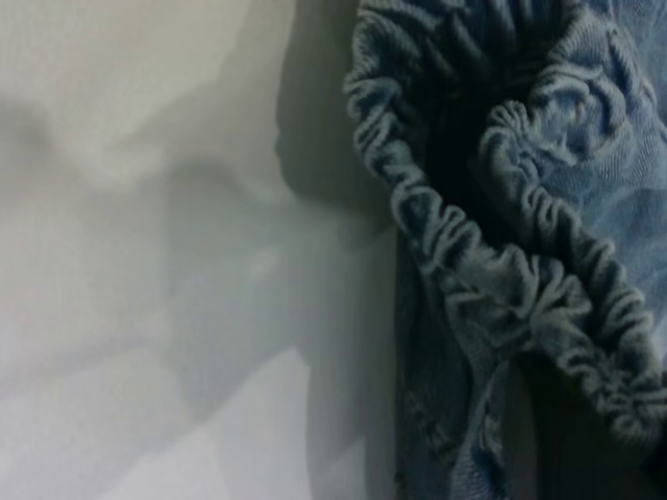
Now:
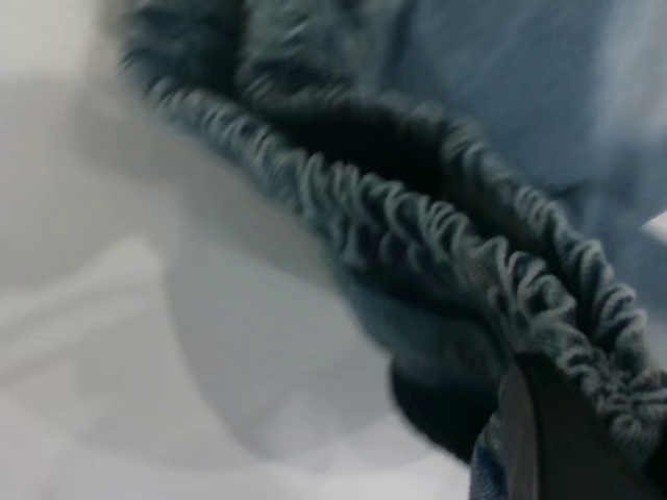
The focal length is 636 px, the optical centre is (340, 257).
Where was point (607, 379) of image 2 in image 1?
on the gripper
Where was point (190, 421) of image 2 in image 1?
out of view
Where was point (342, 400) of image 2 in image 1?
out of view
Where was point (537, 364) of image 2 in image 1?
on the gripper
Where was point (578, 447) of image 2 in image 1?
on the gripper
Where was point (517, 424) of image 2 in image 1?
on the gripper
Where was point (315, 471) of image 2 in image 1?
out of view
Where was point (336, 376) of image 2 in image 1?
out of view
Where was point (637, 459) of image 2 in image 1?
on the gripper
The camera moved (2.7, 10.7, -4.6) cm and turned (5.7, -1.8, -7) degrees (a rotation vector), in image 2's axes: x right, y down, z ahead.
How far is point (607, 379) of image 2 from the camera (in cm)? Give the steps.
In image 1: it moves with the camera, so can't triangulate
Depth ≈ 11.4 cm
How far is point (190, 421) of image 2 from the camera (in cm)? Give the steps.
In image 1: out of view, so can't triangulate
Depth ≈ 24.9 cm
